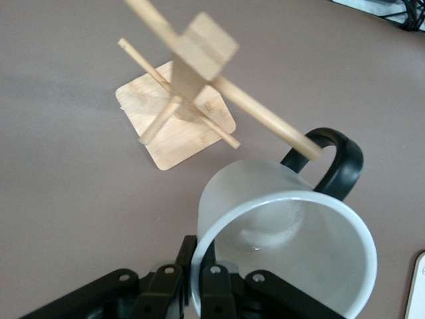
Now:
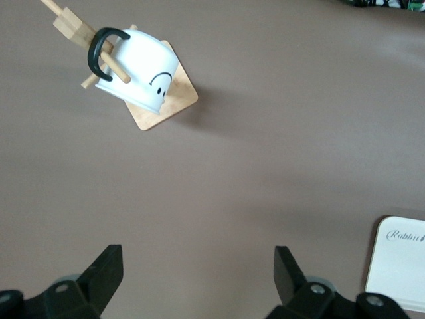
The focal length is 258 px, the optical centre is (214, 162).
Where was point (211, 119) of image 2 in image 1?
[251, 154]
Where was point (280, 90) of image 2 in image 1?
[328, 119]
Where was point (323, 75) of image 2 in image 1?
[371, 103]
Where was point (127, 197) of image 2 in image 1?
[141, 260]
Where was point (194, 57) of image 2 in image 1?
[230, 75]
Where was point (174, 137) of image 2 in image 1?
[205, 178]
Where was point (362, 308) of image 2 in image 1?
on the gripper
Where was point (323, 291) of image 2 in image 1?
on the gripper
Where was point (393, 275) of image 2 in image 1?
out of view
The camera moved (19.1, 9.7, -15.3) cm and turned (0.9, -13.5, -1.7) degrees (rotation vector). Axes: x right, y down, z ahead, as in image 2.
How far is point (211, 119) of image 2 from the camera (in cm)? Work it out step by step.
Match in image 1: (251, 154)
Lens distortion: small
With the camera's turn undone = (251, 154) rotated by (-0.9, 13.5, 1.7) degrees = (317, 160)
Disparity in x = 317 - 211 = 106 px
Pixels from centre = 317 - 214 = 103 px
Depth = (focal length · move right - pixels from centre · move ahead) / disparity = (258 · 19.1 - 103 · (-15.3)) / 106 = (4927.8 - (-1575.9)) / 106 = 6503.7 / 106 = 61.4 cm
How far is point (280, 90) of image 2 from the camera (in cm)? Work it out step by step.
Match in image 1: (328, 119)
Lens distortion: small
With the camera's turn undone = (328, 119) rotated by (-0.9, 13.5, 1.7) degrees = (412, 122)
Disparity in x = 412 - 280 = 132 px
Pixels from centre = 412 - 214 = 198 px
Depth = (focal length · move right - pixels from centre · move ahead) / disparity = (258 · 19.1 - 198 · (-15.3)) / 132 = (4927.8 - (-3029.4)) / 132 = 7957.2 / 132 = 60.3 cm
